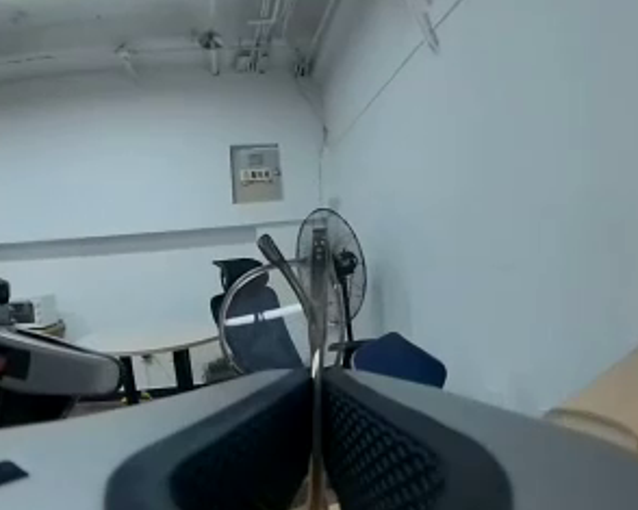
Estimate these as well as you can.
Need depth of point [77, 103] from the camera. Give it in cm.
233.7 centimeters or so.
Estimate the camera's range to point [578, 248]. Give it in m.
The depth is 0.865 meters.
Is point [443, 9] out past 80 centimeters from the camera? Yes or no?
Yes
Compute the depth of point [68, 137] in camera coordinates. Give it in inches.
The camera is 91.6 inches from point [68, 137].
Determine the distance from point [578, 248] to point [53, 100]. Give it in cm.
About 375.8 centimeters apart.
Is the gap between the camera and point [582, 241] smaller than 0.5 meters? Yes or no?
No
